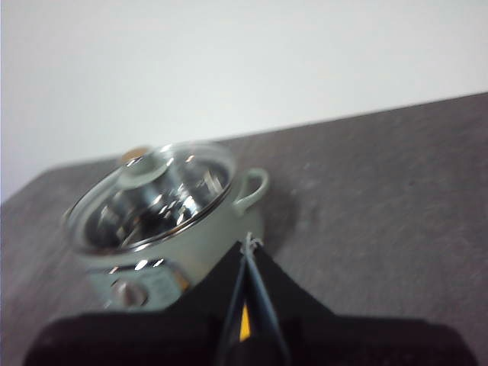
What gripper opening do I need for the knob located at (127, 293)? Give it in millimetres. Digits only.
41

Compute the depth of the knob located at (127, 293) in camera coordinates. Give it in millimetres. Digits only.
377

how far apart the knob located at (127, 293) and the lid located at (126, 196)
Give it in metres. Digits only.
0.186

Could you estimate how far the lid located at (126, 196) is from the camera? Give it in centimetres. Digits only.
52.4

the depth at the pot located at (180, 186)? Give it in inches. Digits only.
21.2

